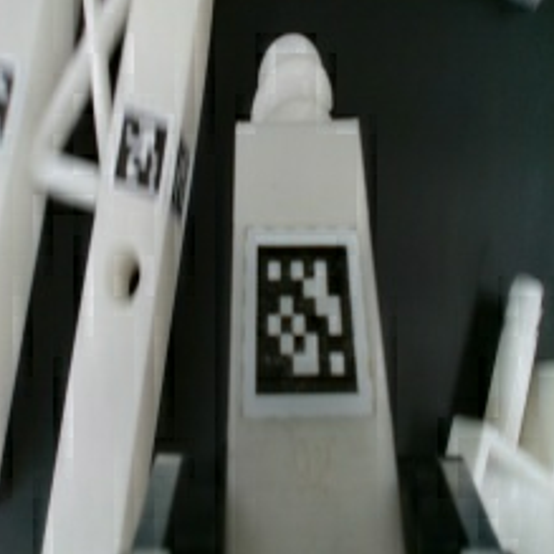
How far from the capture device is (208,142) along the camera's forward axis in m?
0.20

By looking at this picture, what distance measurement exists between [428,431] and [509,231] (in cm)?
7.1

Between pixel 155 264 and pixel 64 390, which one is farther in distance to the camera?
pixel 64 390

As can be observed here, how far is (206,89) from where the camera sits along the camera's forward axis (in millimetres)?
206

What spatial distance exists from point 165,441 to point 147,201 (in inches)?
2.59

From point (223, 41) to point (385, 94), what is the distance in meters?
0.09

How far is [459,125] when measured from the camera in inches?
8.16

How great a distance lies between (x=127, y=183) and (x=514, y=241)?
187 millimetres

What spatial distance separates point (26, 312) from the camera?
0.635ft

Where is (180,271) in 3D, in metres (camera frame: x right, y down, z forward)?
(-0.047, -0.001, 0.197)

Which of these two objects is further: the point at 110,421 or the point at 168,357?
the point at 168,357

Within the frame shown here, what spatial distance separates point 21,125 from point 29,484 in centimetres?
9.2

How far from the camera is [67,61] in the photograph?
198 millimetres

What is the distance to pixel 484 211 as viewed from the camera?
203mm

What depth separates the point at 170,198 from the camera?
0.17 m

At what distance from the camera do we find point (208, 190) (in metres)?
0.20

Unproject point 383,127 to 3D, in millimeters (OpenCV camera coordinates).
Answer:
(55, -43, 206)

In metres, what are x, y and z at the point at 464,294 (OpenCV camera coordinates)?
(0.093, 0.005, 0.199)

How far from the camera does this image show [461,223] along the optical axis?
7.96 inches

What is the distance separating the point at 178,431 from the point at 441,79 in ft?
0.55
